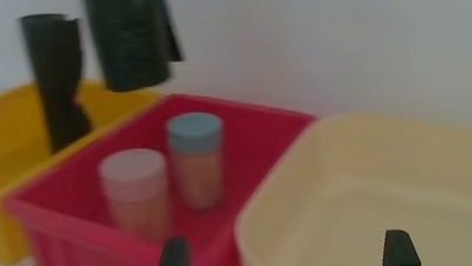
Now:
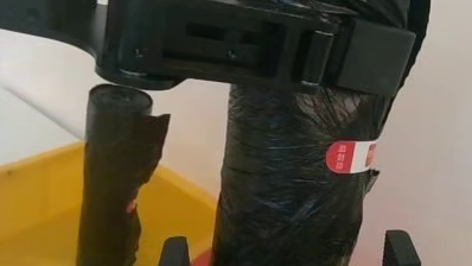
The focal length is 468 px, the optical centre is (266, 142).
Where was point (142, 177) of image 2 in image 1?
[76, 70]
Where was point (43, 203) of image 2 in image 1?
[15, 130]
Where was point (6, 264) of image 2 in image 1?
[0, 172]
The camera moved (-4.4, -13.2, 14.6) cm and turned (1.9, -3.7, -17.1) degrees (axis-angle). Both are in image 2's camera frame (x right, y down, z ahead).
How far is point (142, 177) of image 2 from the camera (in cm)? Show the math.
In image 1: (76, 70)
Lens distortion: small
With the camera's turn undone = (76, 70) rotated by (-1.9, 3.7, 17.1) degrees = (137, 40)
Disparity in y = 40 - 177 = -137 px
Pixels from centre = 40 - 142 = -102 px
Depth = (focal length * move down - pixels from centre * move ahead) / disparity = (468 * (-13.2) - (-102) * 14.6) / (-137) = (-6177.6 - (-1489.2)) / (-137) = -4688.4 / (-137) = 34.2 cm
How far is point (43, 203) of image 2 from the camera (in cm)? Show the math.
In image 1: (15, 130)
Lens distortion: small
With the camera's turn undone = (15, 130) rotated by (-1.9, 3.7, 17.1) degrees = (65, 79)
Disparity in y = 79 - 203 = -124 px
Pixels from centre = 79 - 142 = -63 px
Depth = (focal length * move down - pixels from centre * move ahead) / disparity = (468 * (-13.2) - (-63) * 14.6) / (-124) = (-6177.6 - (-919.8)) / (-124) = -5257.8 / (-124) = 42.4 cm
